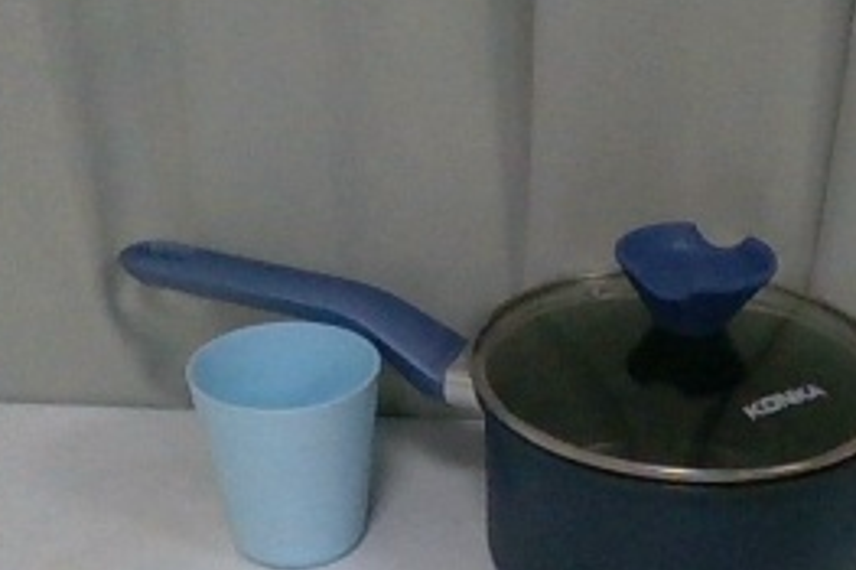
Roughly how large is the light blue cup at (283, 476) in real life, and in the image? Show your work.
Actual span ≈ 10.3 cm
Opposite edges: (283, 324), (283, 565)
Apparent span = 565 − 324 = 241 px
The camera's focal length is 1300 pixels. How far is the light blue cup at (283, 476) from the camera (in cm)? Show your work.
Depth = focal length × actual span ÷ apparent span = 1300 × 10.3 ÷ 241 = 55.6 cm
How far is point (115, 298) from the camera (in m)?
0.61
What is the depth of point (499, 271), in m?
0.59
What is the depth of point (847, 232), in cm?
57.0
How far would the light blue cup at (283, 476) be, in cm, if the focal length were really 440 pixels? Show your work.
Depth = focal length × actual span ÷ apparent span = 440 × 10.3 ÷ 241 = 18.8 cm
